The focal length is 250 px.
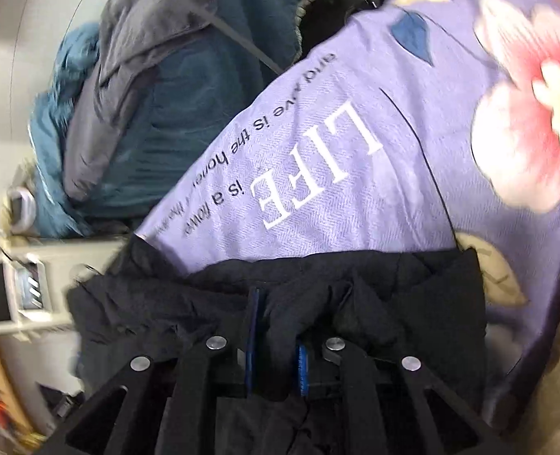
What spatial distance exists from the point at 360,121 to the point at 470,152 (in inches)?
2.67

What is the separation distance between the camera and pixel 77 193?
0.85 meters

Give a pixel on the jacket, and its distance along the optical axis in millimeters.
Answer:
(396,292), 110 millimeters

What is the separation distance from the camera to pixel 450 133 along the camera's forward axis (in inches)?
4.19

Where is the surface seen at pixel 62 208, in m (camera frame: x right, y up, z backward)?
(-1.014, 0.096, -0.846)

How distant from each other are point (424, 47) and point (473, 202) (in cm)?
9.8

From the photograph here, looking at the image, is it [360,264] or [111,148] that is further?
[111,148]

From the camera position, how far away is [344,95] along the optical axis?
0.14 m

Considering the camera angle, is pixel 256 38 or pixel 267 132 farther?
pixel 256 38

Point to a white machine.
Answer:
(14, 292)

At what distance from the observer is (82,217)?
1006 millimetres

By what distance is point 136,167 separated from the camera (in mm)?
745

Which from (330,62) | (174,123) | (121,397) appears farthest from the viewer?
(174,123)

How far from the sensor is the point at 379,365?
0.235 feet

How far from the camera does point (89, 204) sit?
3.328 feet

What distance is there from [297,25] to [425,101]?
1.615 ft

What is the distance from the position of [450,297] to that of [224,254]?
0.532ft

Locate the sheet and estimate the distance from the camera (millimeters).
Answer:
[355,162], 139 millimeters

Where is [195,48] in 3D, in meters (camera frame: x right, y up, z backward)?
(-0.137, 0.299, -0.322)

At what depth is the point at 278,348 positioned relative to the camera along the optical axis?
0.09m
